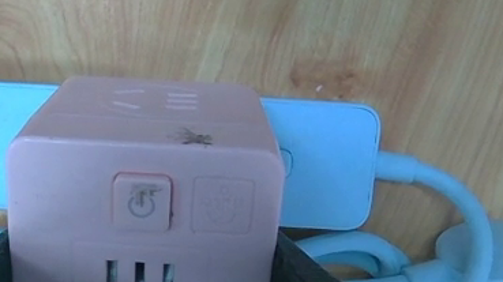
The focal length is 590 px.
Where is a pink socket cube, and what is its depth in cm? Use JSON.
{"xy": [145, 168], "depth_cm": 12.5}
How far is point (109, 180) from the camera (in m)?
0.126
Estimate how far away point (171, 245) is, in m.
0.128
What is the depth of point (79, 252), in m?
0.129
